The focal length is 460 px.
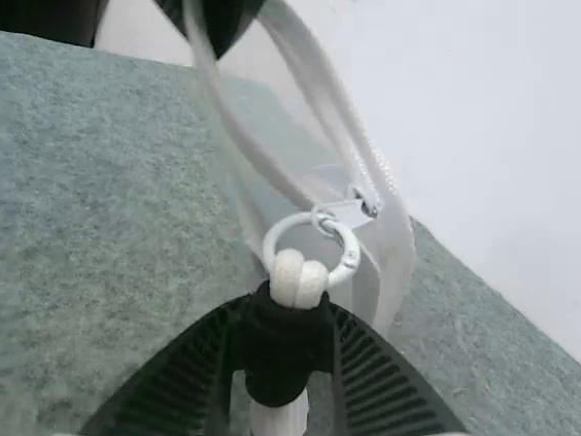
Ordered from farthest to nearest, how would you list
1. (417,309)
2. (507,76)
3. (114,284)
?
(507,76) → (417,309) → (114,284)

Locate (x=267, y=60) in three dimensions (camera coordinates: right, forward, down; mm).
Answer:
(-33, 658, -223)

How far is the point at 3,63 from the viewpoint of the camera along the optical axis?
0.438 m

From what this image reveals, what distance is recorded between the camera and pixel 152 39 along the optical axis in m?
0.951

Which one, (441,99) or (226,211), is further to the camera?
(441,99)

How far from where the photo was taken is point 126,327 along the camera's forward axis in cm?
25.4

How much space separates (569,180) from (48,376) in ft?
1.352

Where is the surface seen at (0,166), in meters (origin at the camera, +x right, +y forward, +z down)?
(-0.192, 0.318, -0.034)

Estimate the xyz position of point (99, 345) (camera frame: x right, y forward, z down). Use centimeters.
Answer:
(-9.5, 23.8, 6.4)

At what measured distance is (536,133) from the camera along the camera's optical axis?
1.373 ft

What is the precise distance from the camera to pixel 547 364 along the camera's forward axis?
0.375 meters

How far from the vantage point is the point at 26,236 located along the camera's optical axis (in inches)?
10.94

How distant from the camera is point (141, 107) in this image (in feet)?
1.574

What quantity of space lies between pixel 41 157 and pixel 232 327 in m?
0.292

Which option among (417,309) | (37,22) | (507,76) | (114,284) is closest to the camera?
(114,284)

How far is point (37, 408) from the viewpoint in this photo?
0.203 metres

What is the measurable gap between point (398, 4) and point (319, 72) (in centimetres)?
40.5

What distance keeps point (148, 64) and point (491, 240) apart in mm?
450

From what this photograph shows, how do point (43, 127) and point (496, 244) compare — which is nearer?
point (43, 127)

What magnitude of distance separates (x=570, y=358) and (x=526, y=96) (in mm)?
238

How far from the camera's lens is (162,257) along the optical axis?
12.17 inches

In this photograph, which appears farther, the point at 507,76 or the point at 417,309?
the point at 507,76

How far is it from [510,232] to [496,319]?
0.286 ft
